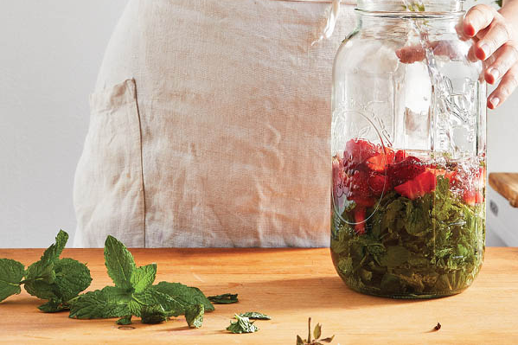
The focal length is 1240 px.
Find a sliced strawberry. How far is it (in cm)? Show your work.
Location: (418, 186)
Endpoints: (399, 193), (435, 178)
Apparent size = sqrt((435 - 399)**2 + (193 - 178)**2) = 39 px
Real size ~ 2.9 cm
Depth = focal length * real size / apparent size = 1240 * 2.9 / 39 = 92.2 cm
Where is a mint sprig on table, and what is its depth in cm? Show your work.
Location: (138, 293)
Endpoints: (74, 298), (213, 307)
Apparent size = sqrt((213 - 74)**2 + (307 - 298)**2) = 139 px
Real size ~ 9.9 cm
Depth = focal length * real size / apparent size = 1240 * 9.9 / 139 = 88.3 cm
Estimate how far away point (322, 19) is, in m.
1.11
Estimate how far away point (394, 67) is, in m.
0.96
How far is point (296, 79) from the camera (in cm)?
110.8
